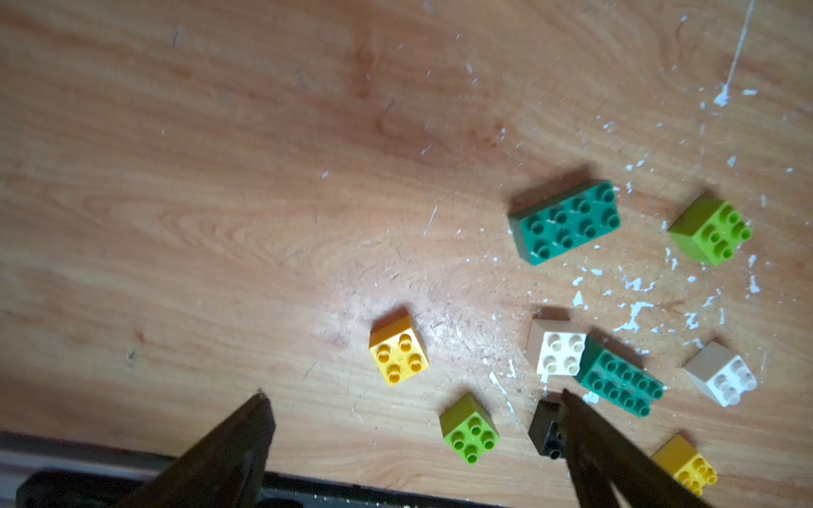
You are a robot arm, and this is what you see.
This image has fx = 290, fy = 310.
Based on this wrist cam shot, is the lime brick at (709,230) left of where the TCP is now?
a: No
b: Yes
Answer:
a
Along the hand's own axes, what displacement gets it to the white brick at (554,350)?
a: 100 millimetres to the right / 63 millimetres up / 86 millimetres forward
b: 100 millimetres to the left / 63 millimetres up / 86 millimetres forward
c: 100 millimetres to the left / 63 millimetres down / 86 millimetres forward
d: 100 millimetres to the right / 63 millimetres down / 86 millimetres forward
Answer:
d
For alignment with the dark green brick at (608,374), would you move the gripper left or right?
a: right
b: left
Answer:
a
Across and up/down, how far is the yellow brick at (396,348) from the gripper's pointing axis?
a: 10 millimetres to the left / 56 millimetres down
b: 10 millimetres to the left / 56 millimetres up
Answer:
a
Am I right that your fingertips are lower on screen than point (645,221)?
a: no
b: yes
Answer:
b
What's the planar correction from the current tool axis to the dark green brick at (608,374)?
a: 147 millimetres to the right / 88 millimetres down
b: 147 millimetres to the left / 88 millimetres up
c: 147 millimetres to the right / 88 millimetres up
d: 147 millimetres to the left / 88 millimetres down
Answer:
a
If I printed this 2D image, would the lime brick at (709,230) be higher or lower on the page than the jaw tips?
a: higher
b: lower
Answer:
a
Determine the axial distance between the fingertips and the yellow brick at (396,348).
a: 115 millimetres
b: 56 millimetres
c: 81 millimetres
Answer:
c
